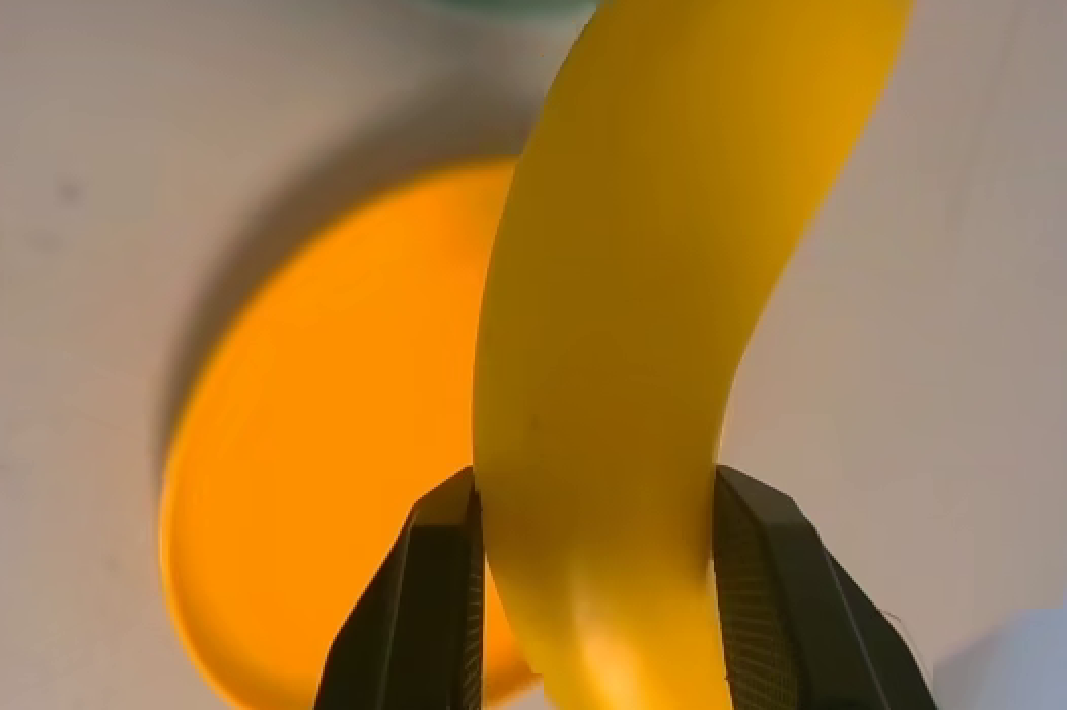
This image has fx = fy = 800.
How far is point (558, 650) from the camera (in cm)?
11.9
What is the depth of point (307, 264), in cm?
19.7
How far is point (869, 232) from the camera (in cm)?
32.4
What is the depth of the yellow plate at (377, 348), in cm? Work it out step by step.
Actual span ~ 15.8 cm
Opposite edges: (191, 653), (492, 162)
Span in pixels = sqrt((492 - 191)**2 + (653 - 162)**2) = 576 px
Distance = focal length * actual span / span in pixels = 800 * 15.8 / 576 = 21.9 cm
